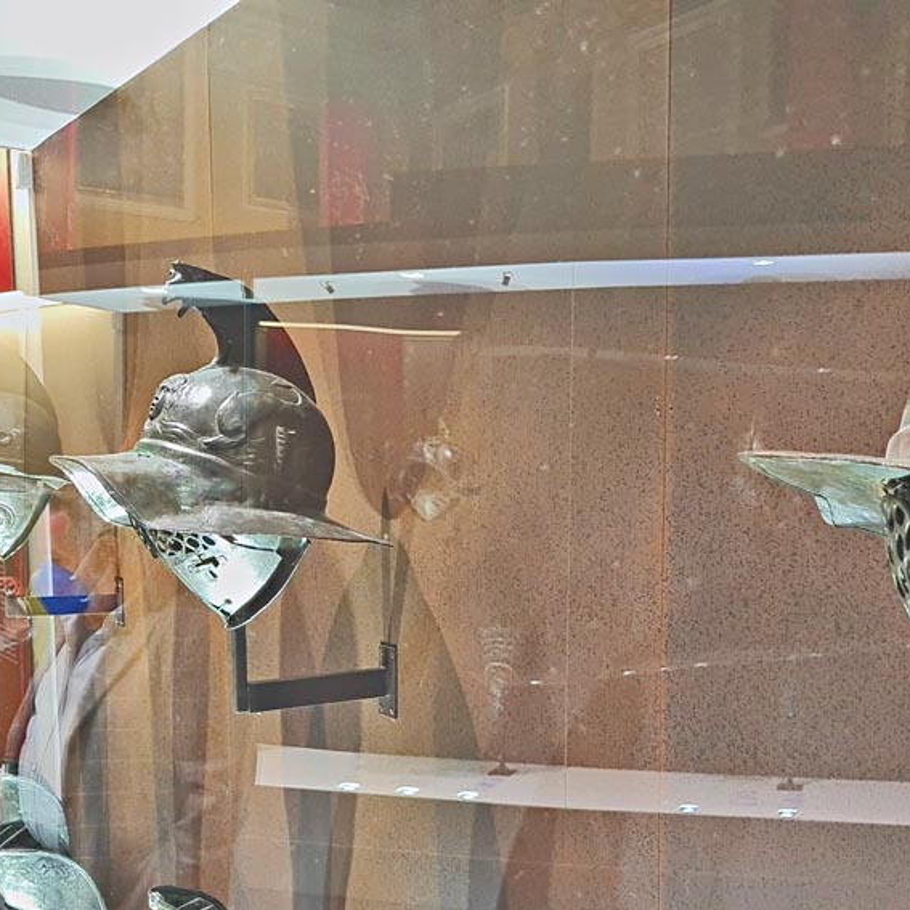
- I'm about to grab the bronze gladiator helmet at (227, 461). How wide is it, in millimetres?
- approximately 369 mm
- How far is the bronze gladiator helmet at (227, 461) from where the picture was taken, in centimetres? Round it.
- approximately 161 cm
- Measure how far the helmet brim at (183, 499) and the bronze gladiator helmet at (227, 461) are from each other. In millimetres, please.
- approximately 63 mm
